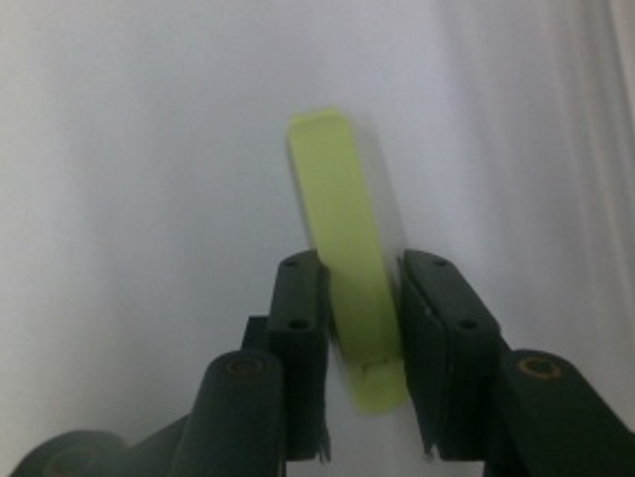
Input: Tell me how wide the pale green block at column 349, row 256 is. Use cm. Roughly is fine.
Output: 1 cm
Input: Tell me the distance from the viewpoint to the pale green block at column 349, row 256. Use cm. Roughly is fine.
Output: 9 cm
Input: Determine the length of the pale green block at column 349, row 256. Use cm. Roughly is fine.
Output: 6 cm
